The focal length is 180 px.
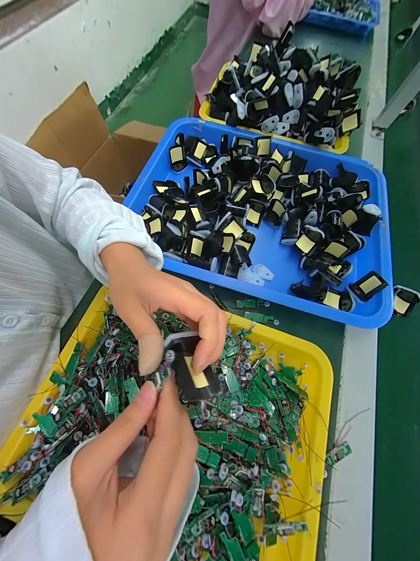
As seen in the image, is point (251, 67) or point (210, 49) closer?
point (251, 67)

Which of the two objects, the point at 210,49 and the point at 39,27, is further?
the point at 39,27

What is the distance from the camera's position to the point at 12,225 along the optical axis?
198 mm

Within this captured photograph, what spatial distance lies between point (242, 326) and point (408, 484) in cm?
215.4

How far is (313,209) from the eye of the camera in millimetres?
318

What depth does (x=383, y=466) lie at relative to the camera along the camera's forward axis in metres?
1.390

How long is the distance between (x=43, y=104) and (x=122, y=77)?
984mm

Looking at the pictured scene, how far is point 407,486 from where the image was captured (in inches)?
50.18

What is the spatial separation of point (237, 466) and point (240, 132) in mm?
528

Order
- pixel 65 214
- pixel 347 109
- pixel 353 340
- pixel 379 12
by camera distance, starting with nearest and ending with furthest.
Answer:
pixel 65 214 < pixel 353 340 < pixel 347 109 < pixel 379 12

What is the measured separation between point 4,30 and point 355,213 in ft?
5.972

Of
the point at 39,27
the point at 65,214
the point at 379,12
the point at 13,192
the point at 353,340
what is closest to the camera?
the point at 13,192

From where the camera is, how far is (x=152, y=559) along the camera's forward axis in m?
0.088

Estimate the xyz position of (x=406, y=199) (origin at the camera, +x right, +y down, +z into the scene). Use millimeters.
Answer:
(984, -403, 920)

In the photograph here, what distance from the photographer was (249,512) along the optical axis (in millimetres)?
189

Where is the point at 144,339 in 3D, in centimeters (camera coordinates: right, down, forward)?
(-4.9, 4.4, 13.8)

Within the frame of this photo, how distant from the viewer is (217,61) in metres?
0.799

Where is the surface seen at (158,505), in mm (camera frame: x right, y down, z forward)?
(-25, 111, 91)

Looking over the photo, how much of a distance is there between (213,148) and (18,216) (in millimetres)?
356

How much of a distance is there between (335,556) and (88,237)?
43.1cm

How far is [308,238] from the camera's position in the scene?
12.19 inches

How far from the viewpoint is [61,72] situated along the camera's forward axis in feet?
3.907

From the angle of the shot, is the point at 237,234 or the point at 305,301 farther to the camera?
the point at 237,234
